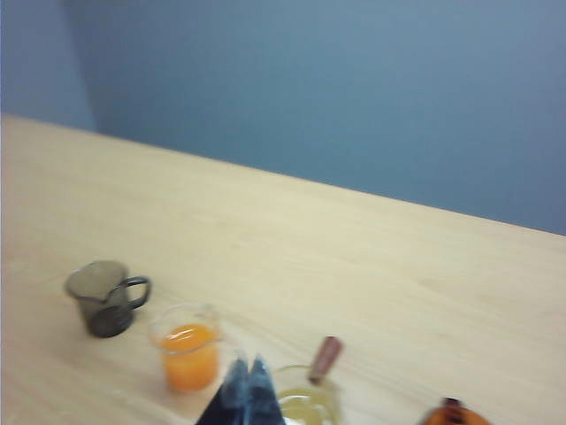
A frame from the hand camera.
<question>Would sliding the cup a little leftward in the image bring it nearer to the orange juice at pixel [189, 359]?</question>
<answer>no</answer>
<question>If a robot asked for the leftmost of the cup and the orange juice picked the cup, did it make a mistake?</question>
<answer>no</answer>
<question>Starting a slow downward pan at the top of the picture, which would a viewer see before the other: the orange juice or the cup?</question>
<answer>the cup</answer>
